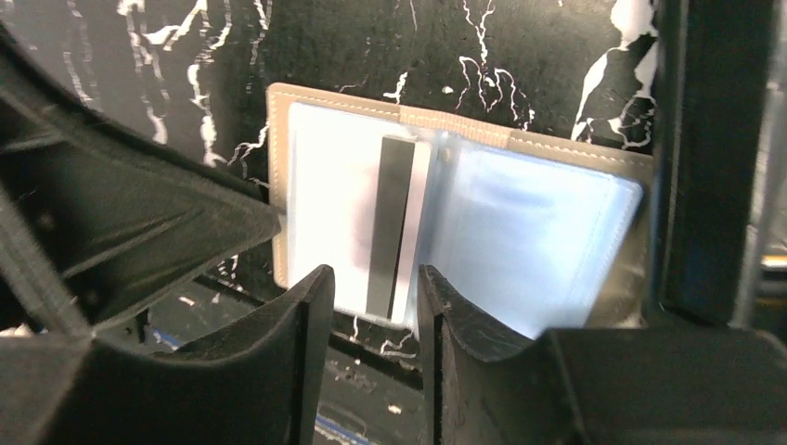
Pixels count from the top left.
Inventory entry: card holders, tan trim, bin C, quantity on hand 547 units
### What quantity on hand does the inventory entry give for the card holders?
547 units

### How far does the point @ (357,209) sit from the gripper fingertips? Use a full sentence.
Distance from the claw tips to the point @ (357,209) is estimated at 3 centimeters.

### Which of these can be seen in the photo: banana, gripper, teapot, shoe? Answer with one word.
Gripper

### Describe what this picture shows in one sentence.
Black gripper fingers are over an open, wallet-like item with tan stitched edges, a white card-like piece with a dark stripe on one side and a clear bluish pocket on the other, lying on a black surface with white marble-like veins.

